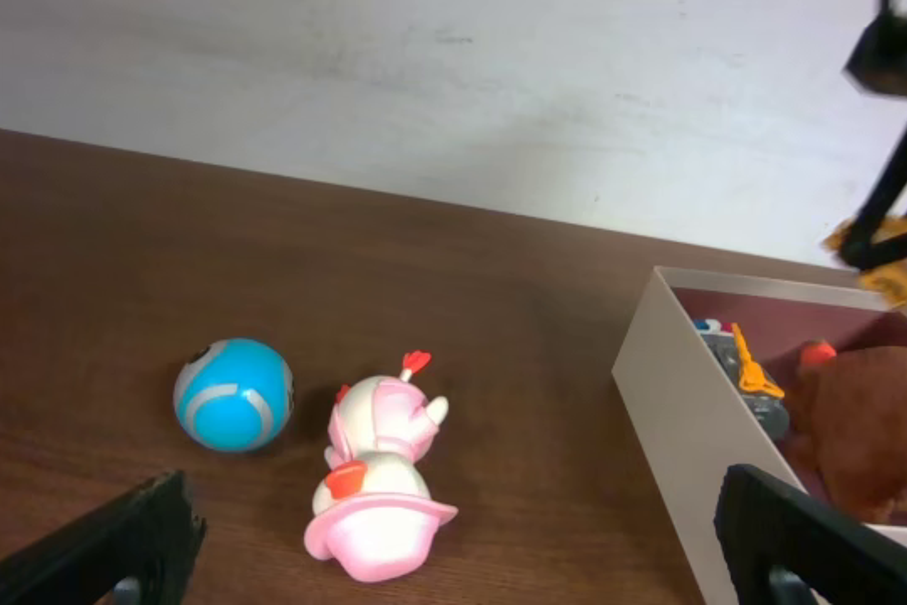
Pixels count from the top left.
Should I advise someone starting from the pink-and-white toy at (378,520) to search to the right in the image for the blue ball? -> no
Scanning sideways across the image, starting from which edge, right or left, would the brown plush turn up later? -> left
Suppose the brown plush is dragged straight away from the pink-and-white toy. Which way does it move in the camera's view, right or left? -> right
If this image were a map with north pointing up, which of the pink-and-white toy or the blue ball would lie further north? -> the blue ball
Suppose the picture is rotated 360 degrees. Which side of the gripper would the blue ball then be on, right or left? -> left
